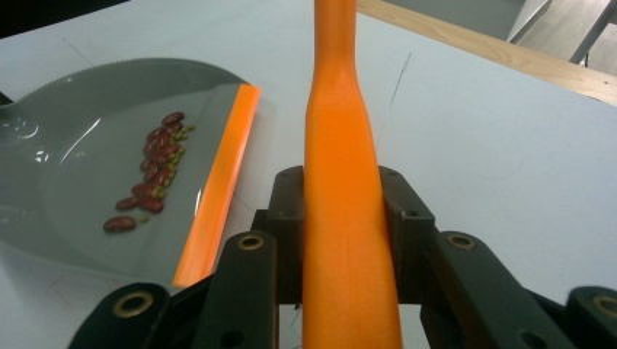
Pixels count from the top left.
For this image, is the camera closer to the spot at x=245, y=268 or not, when compared with the spot at x=582, y=239? Answer yes or no.

Yes

How far is the spot at x=265, y=29 away from the spot at x=582, y=239 in millimetres?

363 mm

Which is closer: the spot at x=601, y=261, the spot at x=297, y=215?

The spot at x=297, y=215

